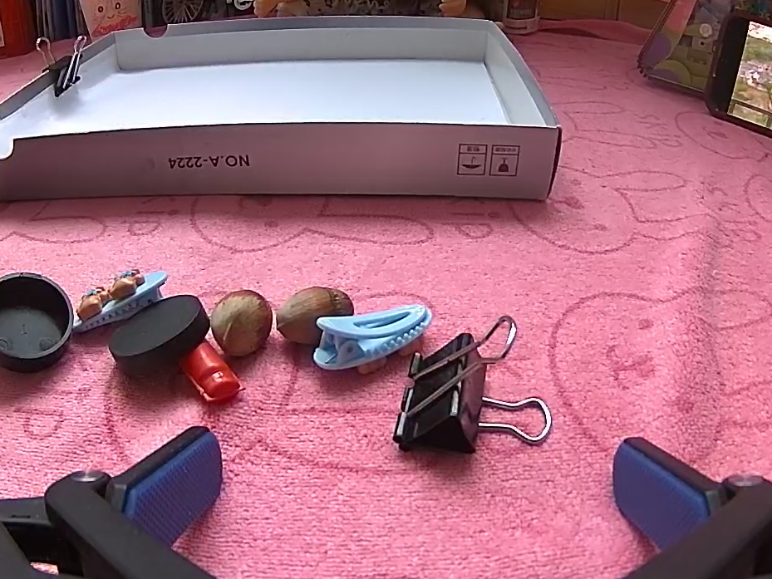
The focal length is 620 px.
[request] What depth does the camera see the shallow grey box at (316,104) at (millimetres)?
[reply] Estimated at 362 millimetres.
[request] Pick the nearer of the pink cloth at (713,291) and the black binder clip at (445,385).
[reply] That's the black binder clip.
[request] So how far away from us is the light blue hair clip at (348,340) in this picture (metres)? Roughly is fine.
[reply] About 0.18 metres from the camera.
